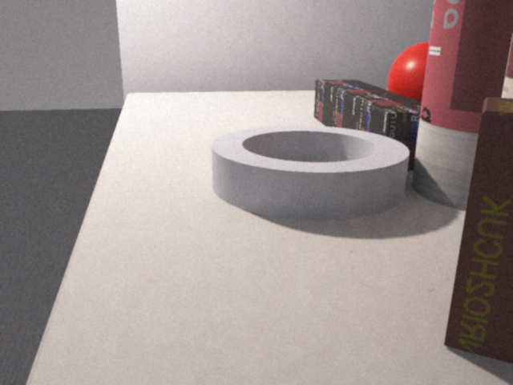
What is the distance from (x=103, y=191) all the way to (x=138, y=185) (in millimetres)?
20

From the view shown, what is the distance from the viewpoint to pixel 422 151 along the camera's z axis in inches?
10.36

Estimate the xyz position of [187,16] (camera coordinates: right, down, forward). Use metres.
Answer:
(-0.100, -0.257, 0.706)

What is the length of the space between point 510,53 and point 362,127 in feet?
0.523

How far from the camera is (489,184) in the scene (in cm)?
12.2

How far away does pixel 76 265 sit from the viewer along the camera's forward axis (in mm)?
186

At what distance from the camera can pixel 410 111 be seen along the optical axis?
30.3 cm

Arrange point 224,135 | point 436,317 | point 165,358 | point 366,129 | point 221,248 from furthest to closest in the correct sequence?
point 366,129
point 224,135
point 221,248
point 436,317
point 165,358

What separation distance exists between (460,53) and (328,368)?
0.169 meters

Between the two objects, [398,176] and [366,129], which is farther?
[366,129]

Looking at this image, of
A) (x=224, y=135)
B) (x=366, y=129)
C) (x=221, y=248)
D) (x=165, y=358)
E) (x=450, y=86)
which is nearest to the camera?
(x=165, y=358)

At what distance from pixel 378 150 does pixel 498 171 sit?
0.476 ft

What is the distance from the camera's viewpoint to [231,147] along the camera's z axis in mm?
267

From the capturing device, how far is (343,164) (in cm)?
23.6

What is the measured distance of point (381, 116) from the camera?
0.310 meters

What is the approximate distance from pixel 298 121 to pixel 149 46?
34.2cm

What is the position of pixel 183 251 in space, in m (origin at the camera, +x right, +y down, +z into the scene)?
(-0.030, 0.024, 0.198)

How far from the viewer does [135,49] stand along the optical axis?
27.79 inches

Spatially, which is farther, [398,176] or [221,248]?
[398,176]

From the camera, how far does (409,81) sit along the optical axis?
1.407ft

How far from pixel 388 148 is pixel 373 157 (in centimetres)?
2.3

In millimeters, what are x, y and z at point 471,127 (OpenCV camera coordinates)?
(104, -31, 233)
